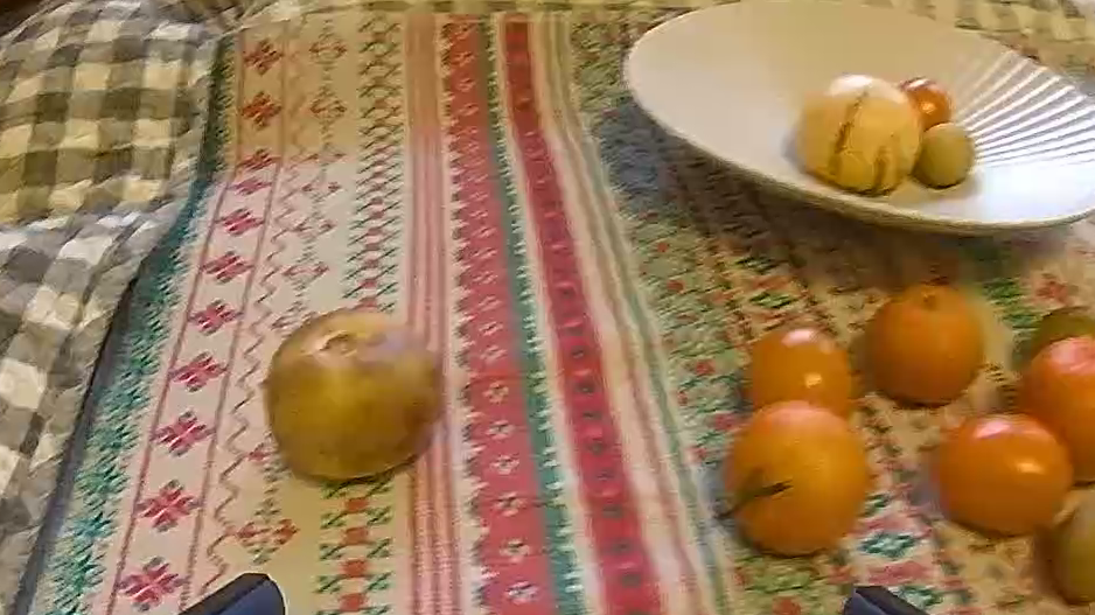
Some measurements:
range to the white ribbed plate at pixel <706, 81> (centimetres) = 36.2
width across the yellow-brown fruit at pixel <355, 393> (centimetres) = 4.8
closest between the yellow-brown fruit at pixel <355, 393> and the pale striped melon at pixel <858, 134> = yellow-brown fruit
